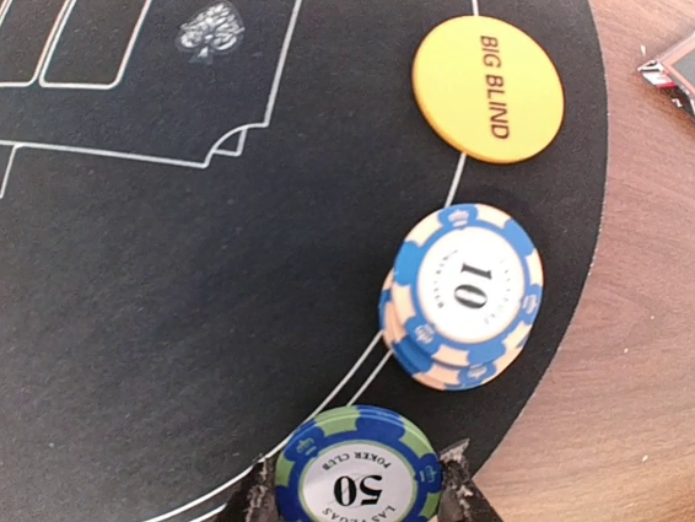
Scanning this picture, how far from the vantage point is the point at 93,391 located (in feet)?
0.34

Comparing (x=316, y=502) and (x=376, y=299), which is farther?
(x=376, y=299)

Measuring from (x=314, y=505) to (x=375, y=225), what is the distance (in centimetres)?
7.2

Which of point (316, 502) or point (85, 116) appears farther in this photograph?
point (85, 116)

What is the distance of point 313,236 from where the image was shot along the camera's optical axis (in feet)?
0.36

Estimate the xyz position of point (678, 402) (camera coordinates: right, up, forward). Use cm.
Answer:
(12.8, -5.5, 12.0)

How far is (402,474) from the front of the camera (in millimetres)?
83

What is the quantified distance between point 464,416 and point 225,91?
0.377ft

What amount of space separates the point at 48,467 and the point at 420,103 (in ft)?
0.53

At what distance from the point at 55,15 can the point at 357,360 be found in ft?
0.51

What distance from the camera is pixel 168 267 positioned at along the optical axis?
0.10 metres

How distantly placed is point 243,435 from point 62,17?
0.493 ft

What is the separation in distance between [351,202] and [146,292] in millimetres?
61

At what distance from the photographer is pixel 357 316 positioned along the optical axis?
10.9 centimetres

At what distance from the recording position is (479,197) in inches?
4.44

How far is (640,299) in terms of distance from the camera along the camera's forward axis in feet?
0.39

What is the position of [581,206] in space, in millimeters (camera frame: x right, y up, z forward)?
(73, 17, 115)

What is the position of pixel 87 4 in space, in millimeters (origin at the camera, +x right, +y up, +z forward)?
(-90, 88, 105)

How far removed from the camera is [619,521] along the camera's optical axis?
0.382 ft

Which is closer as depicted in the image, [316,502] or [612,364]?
[316,502]

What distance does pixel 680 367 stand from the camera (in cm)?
12.0
